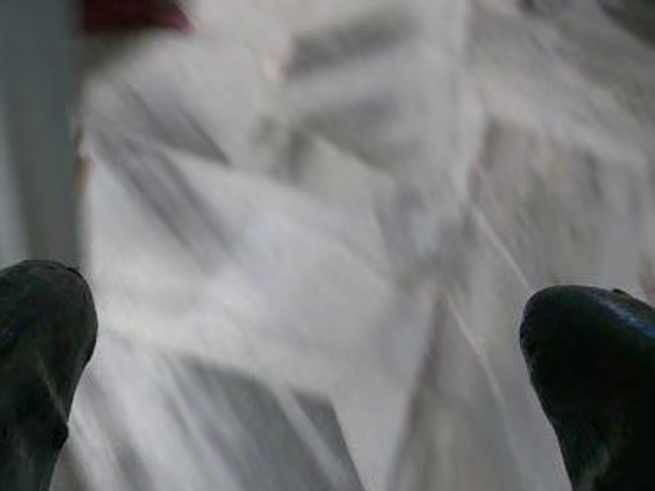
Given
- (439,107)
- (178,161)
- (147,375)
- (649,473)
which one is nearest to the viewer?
(649,473)

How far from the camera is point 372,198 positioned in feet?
3.48

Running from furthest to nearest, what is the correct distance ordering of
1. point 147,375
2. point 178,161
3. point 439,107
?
point 439,107, point 178,161, point 147,375

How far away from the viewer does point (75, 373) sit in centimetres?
8.9

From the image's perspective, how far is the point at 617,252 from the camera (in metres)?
1.15

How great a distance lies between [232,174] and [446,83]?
476 mm

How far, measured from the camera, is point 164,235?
0.92 meters

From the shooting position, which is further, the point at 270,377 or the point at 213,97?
the point at 213,97

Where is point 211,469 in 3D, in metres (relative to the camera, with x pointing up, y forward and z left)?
(-0.258, 0.773, 0.133)

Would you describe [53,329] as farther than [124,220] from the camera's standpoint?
No

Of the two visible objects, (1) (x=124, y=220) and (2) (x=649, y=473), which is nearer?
(2) (x=649, y=473)

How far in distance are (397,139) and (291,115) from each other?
0.18 m

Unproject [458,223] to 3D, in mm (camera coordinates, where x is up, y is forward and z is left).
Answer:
(33, 1080, -197)

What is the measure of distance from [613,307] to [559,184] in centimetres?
117.1

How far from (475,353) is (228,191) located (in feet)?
1.35

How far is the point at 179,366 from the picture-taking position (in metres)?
0.83

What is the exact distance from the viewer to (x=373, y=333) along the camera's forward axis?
0.93 metres

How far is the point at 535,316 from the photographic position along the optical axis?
3.96 inches

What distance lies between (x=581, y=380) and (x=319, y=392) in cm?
79.2

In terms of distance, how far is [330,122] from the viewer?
1130 mm

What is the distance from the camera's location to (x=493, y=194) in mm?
1140

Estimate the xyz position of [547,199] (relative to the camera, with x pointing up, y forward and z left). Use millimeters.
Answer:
(74, 1169, -356)

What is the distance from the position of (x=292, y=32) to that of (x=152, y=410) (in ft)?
2.44
